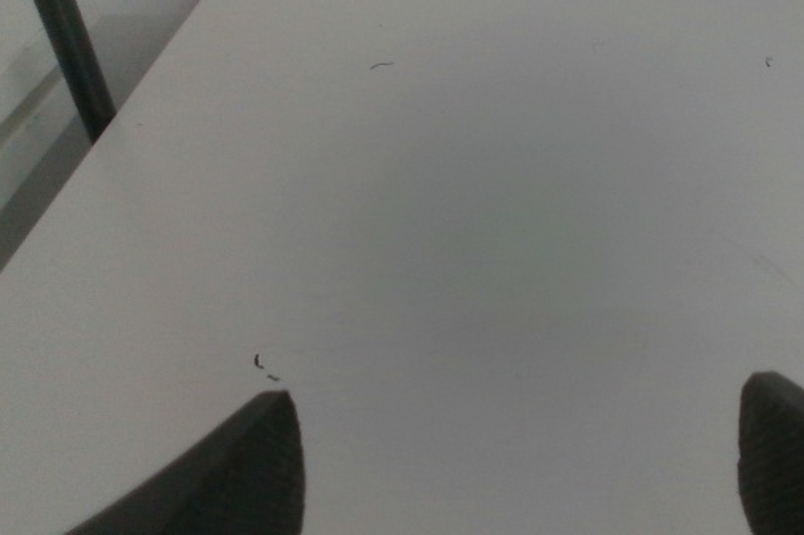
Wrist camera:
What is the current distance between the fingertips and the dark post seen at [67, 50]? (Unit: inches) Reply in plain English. From the fingertips, the distance to the dark post seen at [67, 50] comes to 14.6 in.
